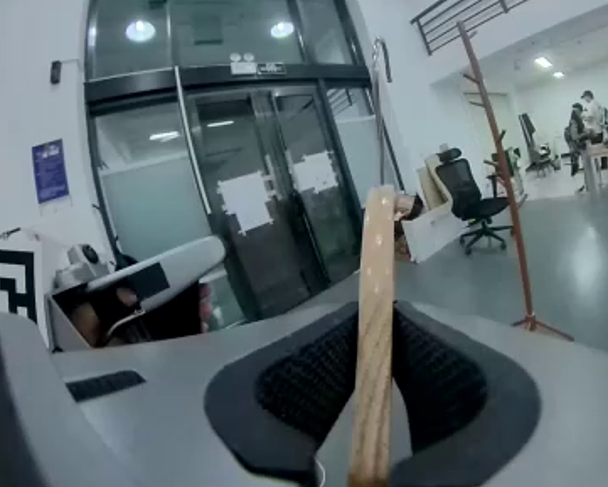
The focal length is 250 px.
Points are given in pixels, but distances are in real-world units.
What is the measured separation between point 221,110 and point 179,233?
1395mm

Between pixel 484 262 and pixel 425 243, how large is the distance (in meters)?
0.813

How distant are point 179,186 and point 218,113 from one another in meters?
0.894

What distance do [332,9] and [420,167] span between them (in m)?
3.268

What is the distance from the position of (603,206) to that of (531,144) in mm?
5661

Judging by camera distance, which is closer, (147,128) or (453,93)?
(147,128)

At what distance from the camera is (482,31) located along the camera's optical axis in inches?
95.16

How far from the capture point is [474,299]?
6.348 ft

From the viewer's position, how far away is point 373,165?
3.651m

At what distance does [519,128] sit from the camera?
19.563ft

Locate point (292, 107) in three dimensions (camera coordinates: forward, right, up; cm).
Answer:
(299.6, -22.2, 170.3)

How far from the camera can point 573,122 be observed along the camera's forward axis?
8.114 ft

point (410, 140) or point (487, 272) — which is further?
point (410, 140)

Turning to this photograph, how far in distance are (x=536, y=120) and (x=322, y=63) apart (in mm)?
7234

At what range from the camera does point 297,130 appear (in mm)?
3059

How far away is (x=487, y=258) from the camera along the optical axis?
2374 mm

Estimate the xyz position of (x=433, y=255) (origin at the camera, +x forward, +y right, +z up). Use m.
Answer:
(3.079, 1.655, -0.215)

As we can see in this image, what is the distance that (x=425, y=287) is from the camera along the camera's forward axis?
2.491 meters

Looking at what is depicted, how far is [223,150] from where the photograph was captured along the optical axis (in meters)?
2.752

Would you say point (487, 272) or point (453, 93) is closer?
point (487, 272)

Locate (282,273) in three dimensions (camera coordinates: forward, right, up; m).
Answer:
(3.140, -0.258, -0.356)
